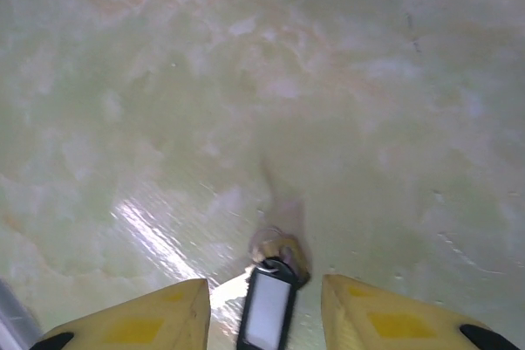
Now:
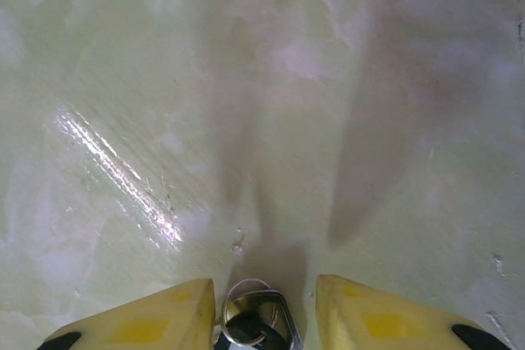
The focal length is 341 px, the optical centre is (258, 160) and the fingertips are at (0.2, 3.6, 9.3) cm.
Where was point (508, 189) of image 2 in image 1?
[434, 145]
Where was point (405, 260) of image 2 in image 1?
[373, 204]
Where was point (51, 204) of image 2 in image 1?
[139, 201]
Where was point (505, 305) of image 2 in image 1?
[451, 226]
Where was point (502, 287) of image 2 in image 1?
[446, 213]
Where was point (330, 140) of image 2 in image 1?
[309, 132]
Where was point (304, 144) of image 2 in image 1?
[294, 138]
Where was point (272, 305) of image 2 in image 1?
[285, 246]
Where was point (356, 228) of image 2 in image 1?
[335, 187]
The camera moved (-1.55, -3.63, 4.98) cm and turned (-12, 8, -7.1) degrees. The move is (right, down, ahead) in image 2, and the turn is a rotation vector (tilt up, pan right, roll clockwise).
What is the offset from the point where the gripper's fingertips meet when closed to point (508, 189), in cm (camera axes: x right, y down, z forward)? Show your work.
In image 1: (434, 145)
Lens distortion: small
With the camera's turn undone = (434, 145) rotated by (12, -8, 7.1) degrees = (386, 93)
Parallax in x = 386 - 508 = -122 px
Pixels from centre = 386 - 258 = 128 px
Depth = (focal length · move right - pixels from centre · move ahead) / parallax = (341 · (-1.55) - 128 · 4.98) / (-122) = (-528.55 - 637.44) / (-122) = -1165.99 / (-122) = 9.6 cm
Right of the camera = (x - centre x) · depth / focal length = (508 - 258) · 9.6 / 341 = 7.0 cm
Down from the camera = (y - centre y) · depth / focal length = (189 - 160) · 9.6 / 341 = 0.8 cm
From the fingertips = (right, down, depth) - fingertips = (7.0, 0.8, 9.6) - (0.2, 3.6, 9.3) = (6.8, -2.8, 0.3) cm
Is that point where the fingertips would close? no
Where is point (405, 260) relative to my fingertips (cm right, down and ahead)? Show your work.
In image 1: (373, 204)
Lens distortion: small
With the camera's turn undone = (373, 204) rotated by (12, -8, 7.1) degrees = (320, 142)
Parallax in y = 142 - 260 = -118 px
Pixels from centre = 142 - 160 = -18 px
Depth = (focal length · move down - pixels from centre · move ahead) / parallax = (341 · (-3.63) - (-18) · 4.98) / (-118) = (-1237.83 - (-89.64)) / (-118) = -1148.19 / (-118) = 9.7 cm
Right of the camera = (x - centre x) · depth / focal length = (405 - 258) · 9.7 / 341 = 4.2 cm
Down from the camera = (y - centre y) · depth / focal length = (260 - 160) · 9.7 / 341 = 2.8 cm
From the fingertips = (right, down, depth) - fingertips = (4.2, 2.8, 9.7) - (0.2, 3.6, 9.3) = (4.0, -0.8, 0.4) cm
Is that point where the fingertips would close? maybe
